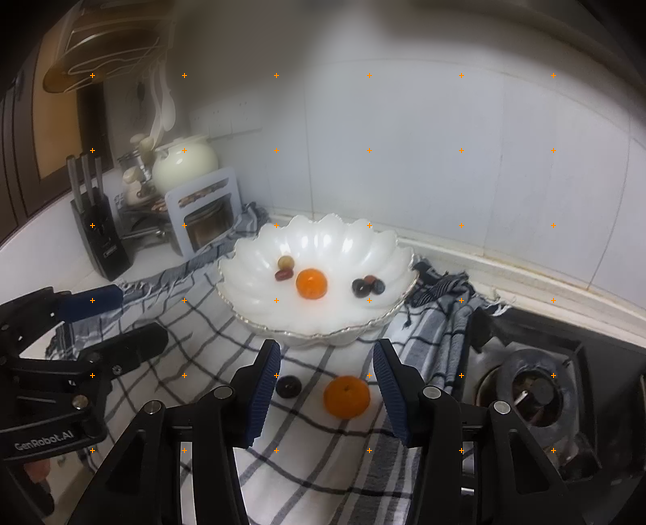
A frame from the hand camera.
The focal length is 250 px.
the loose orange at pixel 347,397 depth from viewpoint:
8 in
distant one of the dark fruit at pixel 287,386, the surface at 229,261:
The surface at 229,261
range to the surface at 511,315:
12 in
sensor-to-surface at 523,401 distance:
7 in
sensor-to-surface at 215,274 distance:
17 in
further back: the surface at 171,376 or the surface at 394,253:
The surface at 394,253
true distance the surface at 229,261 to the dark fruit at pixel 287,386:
8 in
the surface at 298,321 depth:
13 in
